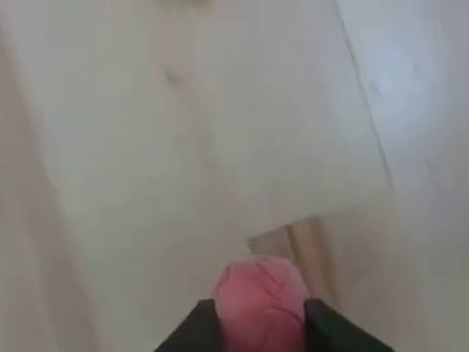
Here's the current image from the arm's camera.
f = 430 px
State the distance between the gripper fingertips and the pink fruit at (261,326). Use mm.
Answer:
16 mm
